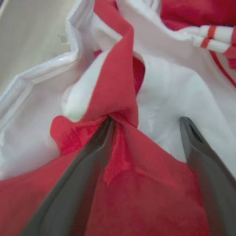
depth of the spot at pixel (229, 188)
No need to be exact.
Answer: 6 cm
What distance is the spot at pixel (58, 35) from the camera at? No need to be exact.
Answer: 10 cm
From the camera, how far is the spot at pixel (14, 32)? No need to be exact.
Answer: 8 cm
